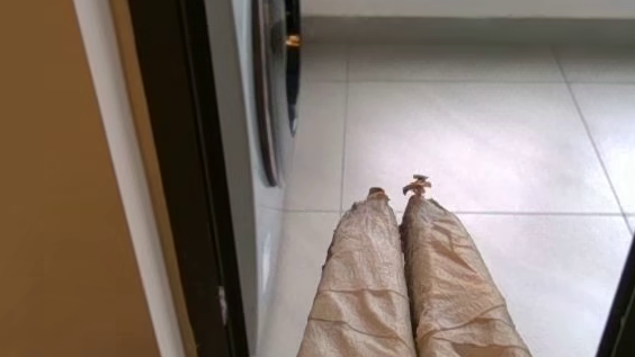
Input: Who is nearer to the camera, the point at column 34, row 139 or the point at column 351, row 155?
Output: the point at column 34, row 139
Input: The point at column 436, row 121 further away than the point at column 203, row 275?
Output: yes
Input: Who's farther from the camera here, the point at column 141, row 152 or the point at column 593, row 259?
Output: the point at column 593, row 259
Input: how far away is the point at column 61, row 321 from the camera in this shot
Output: about 536 mm
